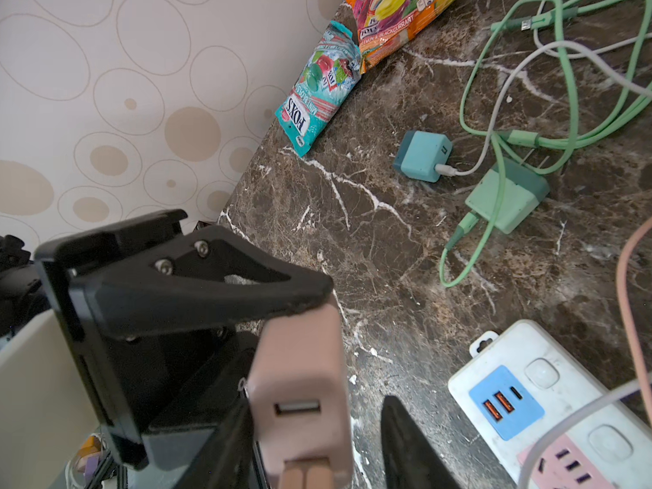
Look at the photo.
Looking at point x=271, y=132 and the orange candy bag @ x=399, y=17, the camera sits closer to the orange candy bag @ x=399, y=17.
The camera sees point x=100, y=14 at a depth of 41.2 cm.
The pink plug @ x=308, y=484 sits 7.4 cm from the camera.
